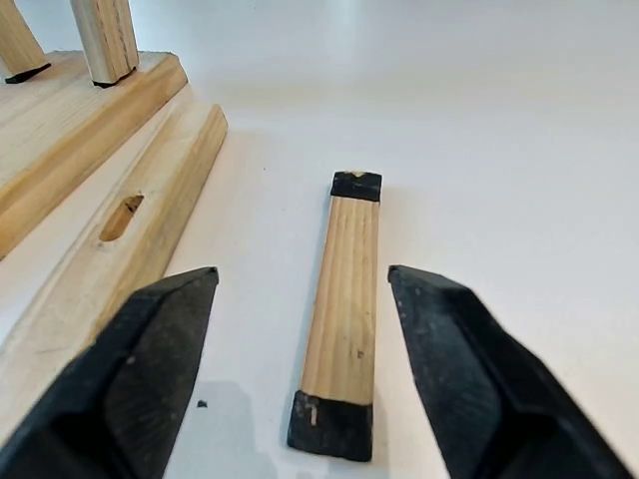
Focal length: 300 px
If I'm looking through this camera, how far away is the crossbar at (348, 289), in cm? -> I'd estimate 12.8 centimetres.
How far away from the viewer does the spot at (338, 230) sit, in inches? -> Somewhere near 5.8 inches.
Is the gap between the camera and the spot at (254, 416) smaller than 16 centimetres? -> yes
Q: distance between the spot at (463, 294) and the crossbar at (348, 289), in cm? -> That's roughly 6.2 centimetres.
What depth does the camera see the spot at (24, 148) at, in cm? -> That's 17.3 centimetres.
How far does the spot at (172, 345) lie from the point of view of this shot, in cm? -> Estimated at 7.2 centimetres.
